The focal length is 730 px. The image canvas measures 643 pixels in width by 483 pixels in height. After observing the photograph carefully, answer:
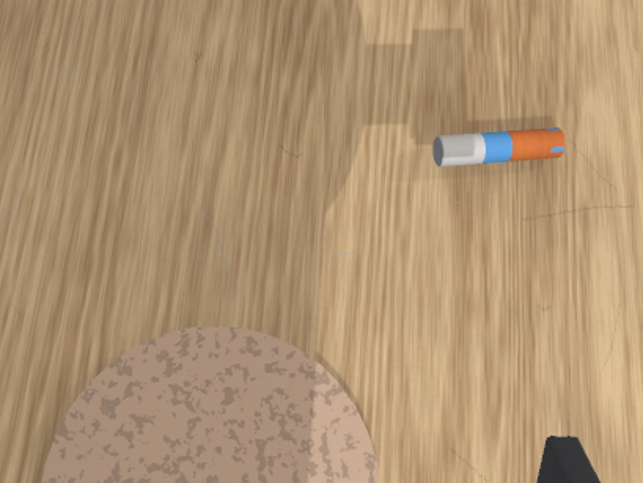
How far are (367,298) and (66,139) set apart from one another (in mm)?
112

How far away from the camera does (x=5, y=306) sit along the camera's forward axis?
0.22 m

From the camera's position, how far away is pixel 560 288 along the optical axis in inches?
9.71

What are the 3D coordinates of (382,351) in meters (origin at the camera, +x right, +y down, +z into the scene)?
(0.019, 0.035, 0.231)

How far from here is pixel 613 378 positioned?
240 mm

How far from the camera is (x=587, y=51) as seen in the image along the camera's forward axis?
277mm

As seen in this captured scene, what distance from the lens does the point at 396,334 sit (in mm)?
234

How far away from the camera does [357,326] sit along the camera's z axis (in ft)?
0.76

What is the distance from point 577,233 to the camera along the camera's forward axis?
0.25 meters

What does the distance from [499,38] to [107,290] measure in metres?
0.17

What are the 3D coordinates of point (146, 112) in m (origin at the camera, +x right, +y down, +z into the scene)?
(-0.059, -0.044, 0.243)

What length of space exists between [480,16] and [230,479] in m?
0.19

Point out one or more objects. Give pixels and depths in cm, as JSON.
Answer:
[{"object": "battery", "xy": [499, 147], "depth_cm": 24.8}]

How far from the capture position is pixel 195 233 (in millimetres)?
233
